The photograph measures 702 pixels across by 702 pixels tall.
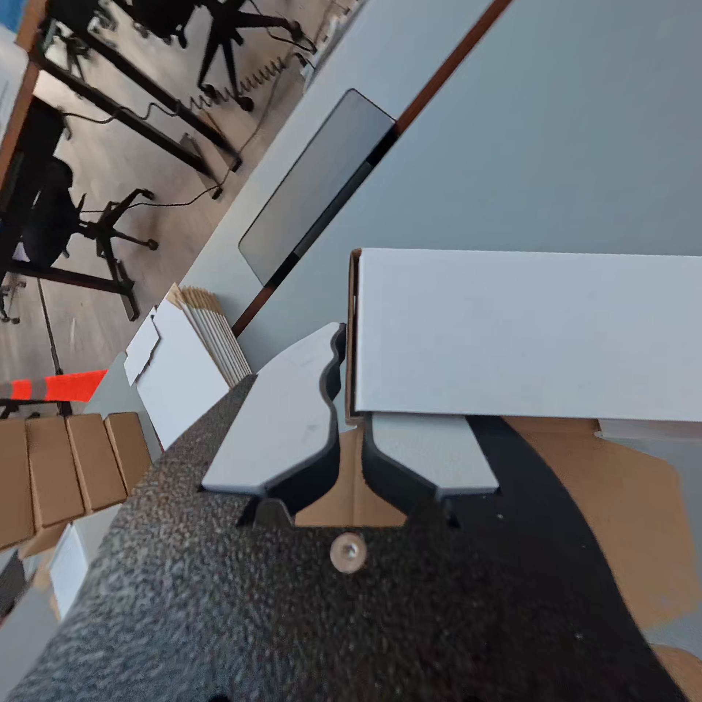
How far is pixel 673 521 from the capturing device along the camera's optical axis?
141mm

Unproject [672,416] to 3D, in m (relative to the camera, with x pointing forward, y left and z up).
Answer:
(0.075, -0.081, -0.017)

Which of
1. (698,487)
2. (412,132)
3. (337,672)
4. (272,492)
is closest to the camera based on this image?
(337,672)

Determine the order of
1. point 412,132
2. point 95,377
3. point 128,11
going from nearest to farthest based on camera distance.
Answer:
point 412,132 < point 128,11 < point 95,377

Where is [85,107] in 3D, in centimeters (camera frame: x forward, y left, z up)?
(271.3, 245.0, 224.1)

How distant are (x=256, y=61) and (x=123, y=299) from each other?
1.629 metres

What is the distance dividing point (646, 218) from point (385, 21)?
364 mm

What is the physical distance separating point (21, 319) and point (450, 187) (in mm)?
4732

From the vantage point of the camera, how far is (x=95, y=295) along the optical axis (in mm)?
2342

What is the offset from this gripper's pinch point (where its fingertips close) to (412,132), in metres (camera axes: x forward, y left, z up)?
(0.177, -0.067, 0.226)

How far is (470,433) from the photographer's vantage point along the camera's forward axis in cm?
7.5

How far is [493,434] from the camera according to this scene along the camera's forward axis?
0.075m

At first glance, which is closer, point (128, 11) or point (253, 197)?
point (253, 197)

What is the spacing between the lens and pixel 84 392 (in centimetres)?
172.1

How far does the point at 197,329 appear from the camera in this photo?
387mm

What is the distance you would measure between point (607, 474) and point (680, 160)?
0.784ft

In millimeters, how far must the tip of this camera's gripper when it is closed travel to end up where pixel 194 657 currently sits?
118

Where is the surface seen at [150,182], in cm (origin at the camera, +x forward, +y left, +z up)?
(203.0, 138.5, 116.3)

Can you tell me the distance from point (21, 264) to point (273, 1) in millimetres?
1954

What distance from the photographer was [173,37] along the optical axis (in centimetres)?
203.3

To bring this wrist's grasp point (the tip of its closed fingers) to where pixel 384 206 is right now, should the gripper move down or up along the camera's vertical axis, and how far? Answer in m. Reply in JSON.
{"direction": "up", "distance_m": 0.152}

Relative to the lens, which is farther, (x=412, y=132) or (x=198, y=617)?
(x=412, y=132)

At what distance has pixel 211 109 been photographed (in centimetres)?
174.9

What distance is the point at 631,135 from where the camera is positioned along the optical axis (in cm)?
22.8

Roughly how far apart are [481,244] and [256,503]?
0.291 m

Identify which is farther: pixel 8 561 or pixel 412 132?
pixel 8 561

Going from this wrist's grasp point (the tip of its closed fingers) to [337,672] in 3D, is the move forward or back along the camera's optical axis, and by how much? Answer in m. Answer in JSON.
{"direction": "back", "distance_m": 0.105}
